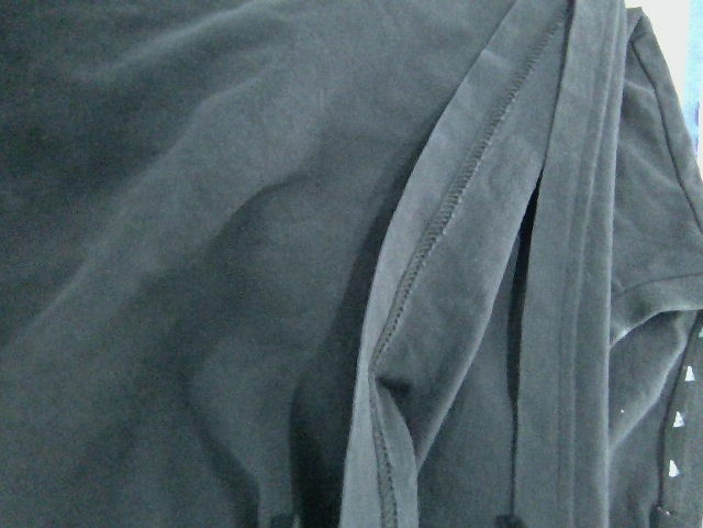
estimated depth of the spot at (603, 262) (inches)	7.9
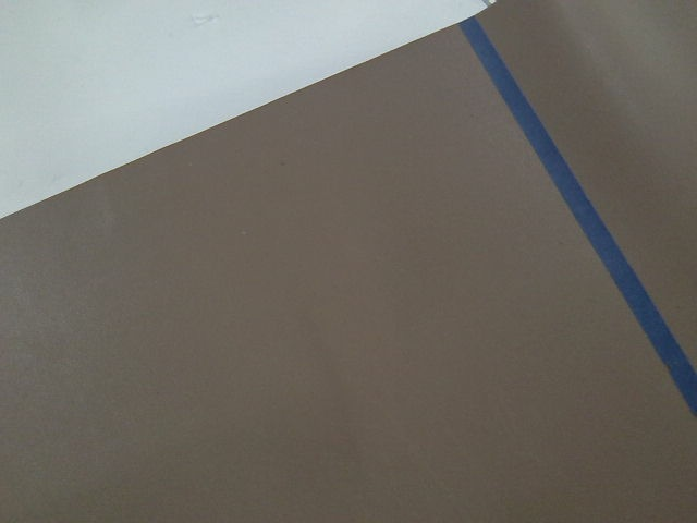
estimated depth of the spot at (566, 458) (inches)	8.8
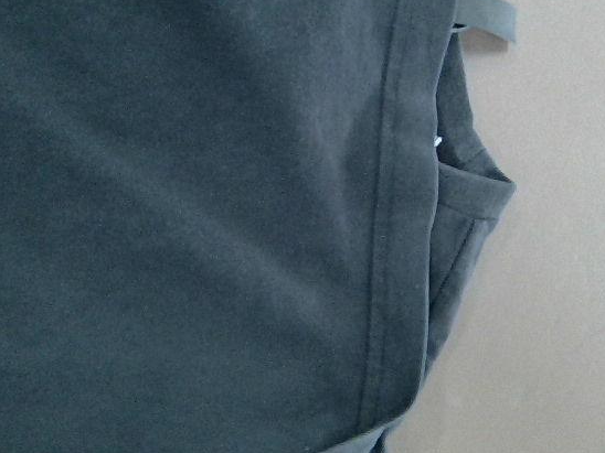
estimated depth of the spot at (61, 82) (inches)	6.3
